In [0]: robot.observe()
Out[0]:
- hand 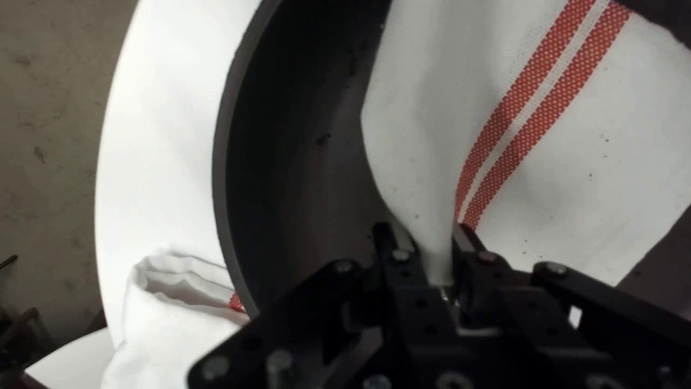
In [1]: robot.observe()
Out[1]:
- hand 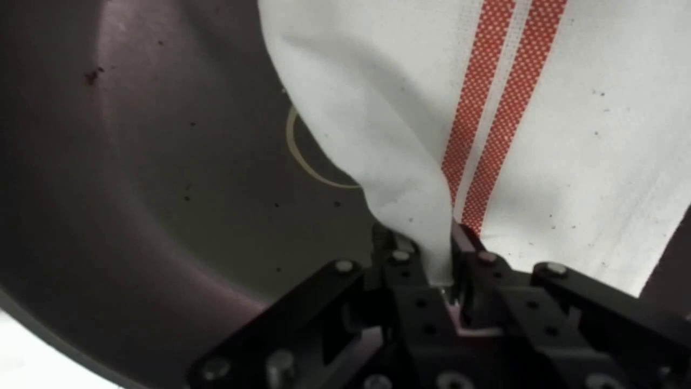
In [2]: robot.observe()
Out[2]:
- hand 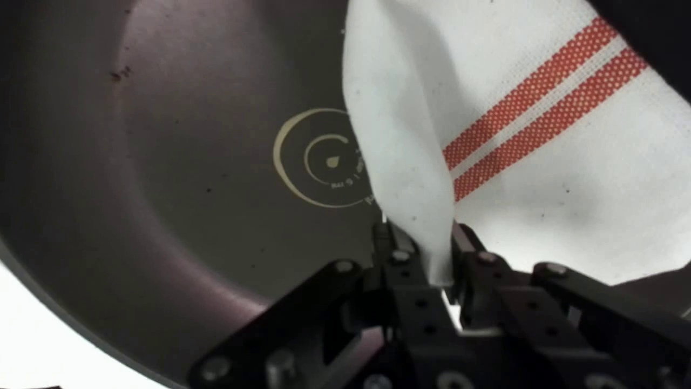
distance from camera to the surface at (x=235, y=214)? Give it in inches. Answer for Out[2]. 9.1 inches
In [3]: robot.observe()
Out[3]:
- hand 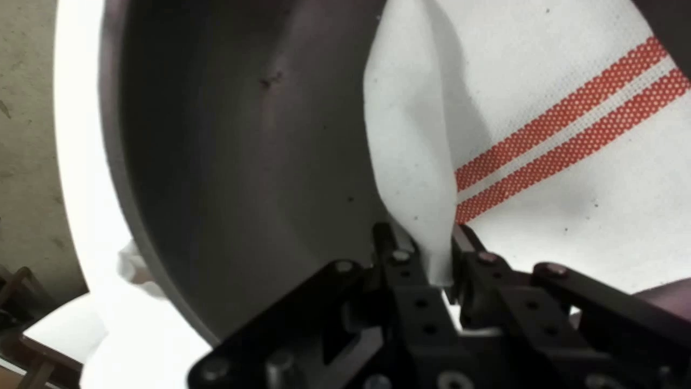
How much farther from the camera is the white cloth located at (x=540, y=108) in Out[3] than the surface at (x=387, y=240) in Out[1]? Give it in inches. 0.9 inches
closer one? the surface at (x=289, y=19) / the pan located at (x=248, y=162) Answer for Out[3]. the surface at (x=289, y=19)
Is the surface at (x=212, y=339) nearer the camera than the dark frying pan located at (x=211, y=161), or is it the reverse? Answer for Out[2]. the dark frying pan located at (x=211, y=161)
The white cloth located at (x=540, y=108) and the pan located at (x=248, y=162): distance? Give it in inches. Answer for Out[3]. 5.3 inches
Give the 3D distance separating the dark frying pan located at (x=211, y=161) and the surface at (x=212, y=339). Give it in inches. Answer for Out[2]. 4.6 inches
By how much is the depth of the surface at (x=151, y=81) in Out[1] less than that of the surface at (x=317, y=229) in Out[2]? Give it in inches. 2.5 inches
